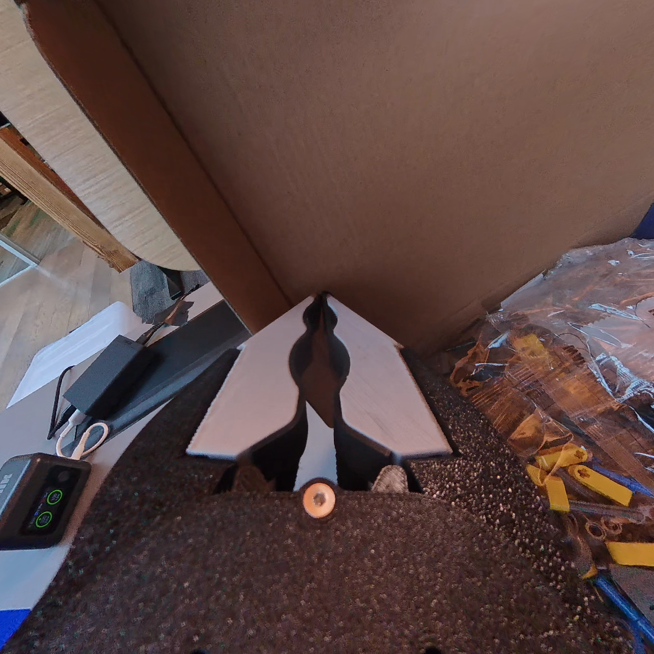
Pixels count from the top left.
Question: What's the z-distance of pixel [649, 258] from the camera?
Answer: 18.4 centimeters

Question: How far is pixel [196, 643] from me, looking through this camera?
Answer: 3.7 centimeters

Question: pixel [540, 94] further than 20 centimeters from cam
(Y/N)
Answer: N

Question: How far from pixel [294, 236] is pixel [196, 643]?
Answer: 11.9 centimeters

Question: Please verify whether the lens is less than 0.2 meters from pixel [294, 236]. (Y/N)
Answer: Y

